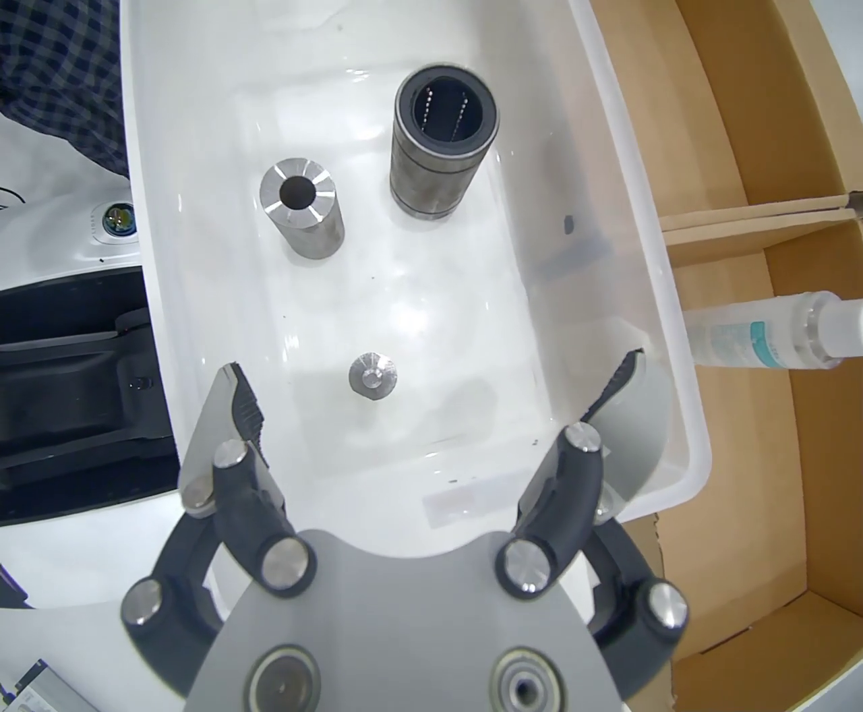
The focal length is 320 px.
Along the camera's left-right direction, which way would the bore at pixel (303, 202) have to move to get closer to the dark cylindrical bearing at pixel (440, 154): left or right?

right

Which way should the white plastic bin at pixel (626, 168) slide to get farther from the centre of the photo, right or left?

right

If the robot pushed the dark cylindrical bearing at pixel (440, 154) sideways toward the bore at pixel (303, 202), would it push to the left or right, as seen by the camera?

left

